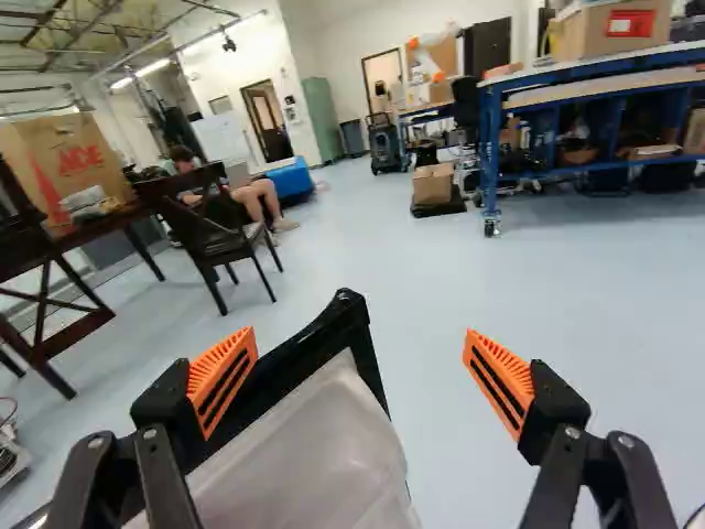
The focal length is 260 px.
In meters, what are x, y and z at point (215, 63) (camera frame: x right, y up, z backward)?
(-3.515, 5.000, -6.096)

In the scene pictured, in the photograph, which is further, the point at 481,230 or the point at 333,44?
the point at 333,44

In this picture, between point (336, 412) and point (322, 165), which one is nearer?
point (336, 412)

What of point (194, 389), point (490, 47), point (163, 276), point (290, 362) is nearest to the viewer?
point (194, 389)

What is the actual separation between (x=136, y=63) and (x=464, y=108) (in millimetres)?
7685

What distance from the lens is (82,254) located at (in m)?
2.637

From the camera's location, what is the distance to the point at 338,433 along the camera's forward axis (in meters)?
0.230

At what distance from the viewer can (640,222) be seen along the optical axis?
5.798ft

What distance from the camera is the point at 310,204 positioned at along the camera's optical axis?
3859 mm

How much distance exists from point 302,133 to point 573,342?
7175mm

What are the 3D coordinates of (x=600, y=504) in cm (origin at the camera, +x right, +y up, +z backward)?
(9.1, -8.8, -9.7)

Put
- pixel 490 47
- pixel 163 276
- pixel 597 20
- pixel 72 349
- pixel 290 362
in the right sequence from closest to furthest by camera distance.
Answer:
1. pixel 290 362
2. pixel 597 20
3. pixel 72 349
4. pixel 163 276
5. pixel 490 47

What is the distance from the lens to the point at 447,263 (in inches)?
69.96

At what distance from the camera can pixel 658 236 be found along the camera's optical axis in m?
1.592

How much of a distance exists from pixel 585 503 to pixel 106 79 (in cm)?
993.5

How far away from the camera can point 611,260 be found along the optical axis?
148.0 cm

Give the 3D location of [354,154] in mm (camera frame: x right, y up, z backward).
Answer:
(-284, 3459, -7568)

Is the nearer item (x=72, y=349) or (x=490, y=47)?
(x=72, y=349)

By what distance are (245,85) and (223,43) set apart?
886 mm

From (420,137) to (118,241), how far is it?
14.856 feet

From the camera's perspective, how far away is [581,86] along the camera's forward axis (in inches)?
57.07

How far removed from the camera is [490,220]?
194.7 cm

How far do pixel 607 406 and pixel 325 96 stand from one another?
810.2cm
